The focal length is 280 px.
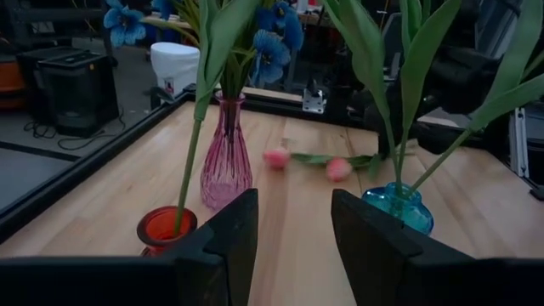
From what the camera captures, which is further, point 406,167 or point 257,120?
point 257,120

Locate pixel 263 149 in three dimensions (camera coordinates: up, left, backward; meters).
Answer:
(0.012, 0.018, -0.511)

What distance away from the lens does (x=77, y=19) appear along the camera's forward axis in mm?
3119

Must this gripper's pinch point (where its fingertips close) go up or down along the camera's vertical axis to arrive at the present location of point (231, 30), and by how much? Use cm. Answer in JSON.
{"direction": "up", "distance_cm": 10.1}

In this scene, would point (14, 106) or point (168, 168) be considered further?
point (14, 106)

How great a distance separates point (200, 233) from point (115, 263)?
3.5cm

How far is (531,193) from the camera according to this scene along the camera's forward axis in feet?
1.587

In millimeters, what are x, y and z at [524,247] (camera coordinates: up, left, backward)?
(-121, -330, -359)

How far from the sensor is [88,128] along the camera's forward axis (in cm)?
207.6

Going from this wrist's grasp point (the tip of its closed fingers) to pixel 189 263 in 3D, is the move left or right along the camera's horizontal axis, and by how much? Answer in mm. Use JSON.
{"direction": "left", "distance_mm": 23}

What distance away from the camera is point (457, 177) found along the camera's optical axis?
19.81 inches

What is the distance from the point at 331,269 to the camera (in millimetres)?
294

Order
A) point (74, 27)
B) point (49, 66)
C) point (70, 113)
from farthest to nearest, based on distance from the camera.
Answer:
1. point (74, 27)
2. point (70, 113)
3. point (49, 66)

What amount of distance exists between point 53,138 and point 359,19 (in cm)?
246.2

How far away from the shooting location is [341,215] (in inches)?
3.72

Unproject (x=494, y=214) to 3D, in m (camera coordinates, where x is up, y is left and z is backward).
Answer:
(-0.090, -0.337, -0.416)

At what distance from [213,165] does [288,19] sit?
189 millimetres

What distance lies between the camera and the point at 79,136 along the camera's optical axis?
205.3 centimetres

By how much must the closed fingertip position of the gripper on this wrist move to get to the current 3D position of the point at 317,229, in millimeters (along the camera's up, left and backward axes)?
(-73, -45, -236)

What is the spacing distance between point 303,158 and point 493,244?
0.961 feet

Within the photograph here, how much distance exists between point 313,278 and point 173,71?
2.314 metres

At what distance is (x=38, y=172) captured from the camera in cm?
163.6

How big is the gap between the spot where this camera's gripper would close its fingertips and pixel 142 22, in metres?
0.170

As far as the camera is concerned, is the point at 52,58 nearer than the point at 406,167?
No

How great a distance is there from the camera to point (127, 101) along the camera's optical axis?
2689 millimetres

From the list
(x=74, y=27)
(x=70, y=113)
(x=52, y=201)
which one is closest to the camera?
(x=52, y=201)

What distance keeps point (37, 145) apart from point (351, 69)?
221.8 centimetres
